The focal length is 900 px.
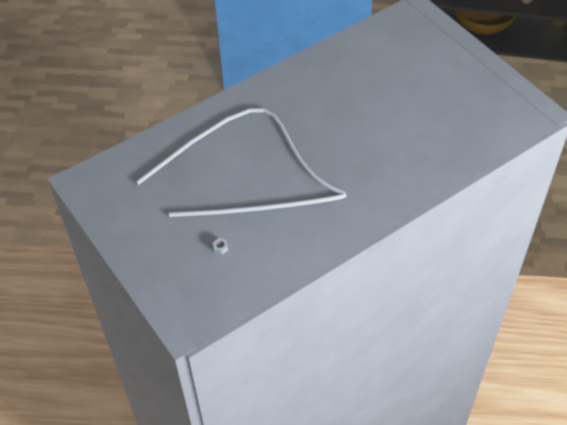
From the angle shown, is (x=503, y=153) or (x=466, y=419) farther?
(x=466, y=419)

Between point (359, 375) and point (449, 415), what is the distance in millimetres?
326

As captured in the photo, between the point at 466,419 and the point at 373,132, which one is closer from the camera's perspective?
the point at 373,132

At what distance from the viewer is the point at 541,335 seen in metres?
1.295

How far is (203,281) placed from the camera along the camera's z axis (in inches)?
24.52

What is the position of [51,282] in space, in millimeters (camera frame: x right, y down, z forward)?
(-351, 105, 1366)

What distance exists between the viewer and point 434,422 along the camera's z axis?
1.063 meters

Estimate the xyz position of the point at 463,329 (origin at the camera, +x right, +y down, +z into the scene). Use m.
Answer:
(0.178, 0.116, 0.891)

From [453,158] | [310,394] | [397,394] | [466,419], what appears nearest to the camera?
[453,158]

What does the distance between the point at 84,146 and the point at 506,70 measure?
6.113 feet

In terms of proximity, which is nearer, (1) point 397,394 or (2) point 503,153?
(2) point 503,153

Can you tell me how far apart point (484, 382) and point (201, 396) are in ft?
2.328

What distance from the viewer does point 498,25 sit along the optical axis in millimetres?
2585

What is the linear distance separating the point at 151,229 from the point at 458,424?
63.5 centimetres

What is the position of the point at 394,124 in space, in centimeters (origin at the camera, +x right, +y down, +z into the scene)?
(8.7, -6.9, 70.6)

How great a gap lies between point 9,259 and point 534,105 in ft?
3.063

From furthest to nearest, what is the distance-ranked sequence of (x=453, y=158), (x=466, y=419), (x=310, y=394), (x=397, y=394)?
(x=466, y=419) > (x=397, y=394) > (x=310, y=394) > (x=453, y=158)

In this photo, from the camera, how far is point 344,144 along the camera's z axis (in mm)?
695

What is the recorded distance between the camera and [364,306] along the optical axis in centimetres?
70.3

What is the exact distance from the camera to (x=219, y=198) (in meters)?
0.666

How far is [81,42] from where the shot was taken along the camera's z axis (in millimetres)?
2701

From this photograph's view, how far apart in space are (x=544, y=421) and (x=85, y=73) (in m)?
1.819

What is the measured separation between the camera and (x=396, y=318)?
76.1cm
